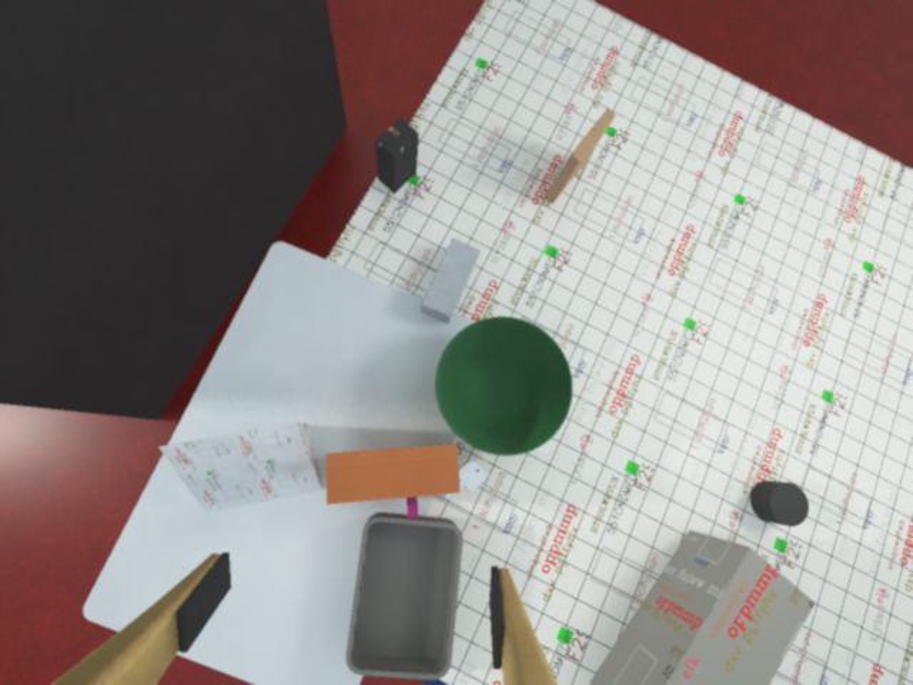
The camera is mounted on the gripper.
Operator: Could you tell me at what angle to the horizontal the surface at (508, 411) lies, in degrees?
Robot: 1°.
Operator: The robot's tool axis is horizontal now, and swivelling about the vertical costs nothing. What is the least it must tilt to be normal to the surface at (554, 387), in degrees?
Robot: 22°.
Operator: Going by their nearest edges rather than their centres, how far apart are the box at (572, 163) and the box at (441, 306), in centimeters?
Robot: 11.7 cm.
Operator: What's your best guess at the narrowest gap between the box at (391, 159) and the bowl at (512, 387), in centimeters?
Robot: 18.9 cm.
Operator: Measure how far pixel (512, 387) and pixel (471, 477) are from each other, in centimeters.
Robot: 10.7 cm.
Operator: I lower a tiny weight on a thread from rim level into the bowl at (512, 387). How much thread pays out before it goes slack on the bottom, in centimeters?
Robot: 6.6 cm.
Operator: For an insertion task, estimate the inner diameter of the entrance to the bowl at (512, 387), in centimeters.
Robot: 13.3 cm.
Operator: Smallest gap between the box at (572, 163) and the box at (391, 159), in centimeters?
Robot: 15.7 cm.
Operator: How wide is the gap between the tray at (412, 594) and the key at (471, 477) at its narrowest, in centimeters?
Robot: 1.9 cm.
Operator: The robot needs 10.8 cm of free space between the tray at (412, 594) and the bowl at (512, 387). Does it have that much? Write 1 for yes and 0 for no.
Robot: 0
